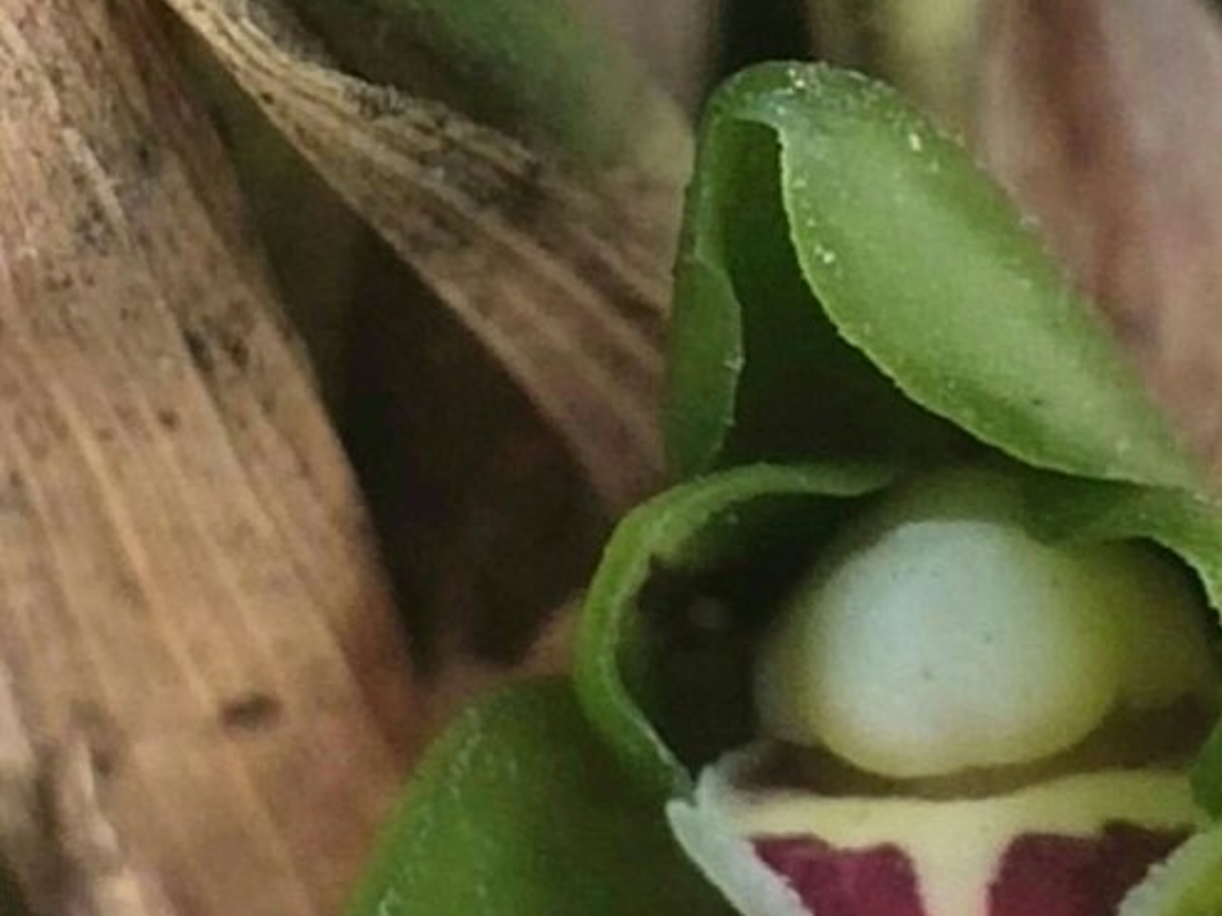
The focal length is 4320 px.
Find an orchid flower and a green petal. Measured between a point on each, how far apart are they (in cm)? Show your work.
Orchid flower: pixel (922, 717), depth ~ 12.4 cm
Green petal: pixel (882, 302), depth ~ 11.5 cm
Difference in the image plane ~ 1.1 cm
Depth difference = 12.4 - 11.5 = 0.9 cm
Distance = sqrt(difference in the image plane**2 + depth difference**2) = sqrt(1.1**2 + 0.9**2) = 1.4 cm
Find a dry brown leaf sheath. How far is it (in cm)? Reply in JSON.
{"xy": [443, 191], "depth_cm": 12.8}
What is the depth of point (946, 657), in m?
0.123
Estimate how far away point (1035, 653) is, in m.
0.124
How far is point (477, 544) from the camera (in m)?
0.152
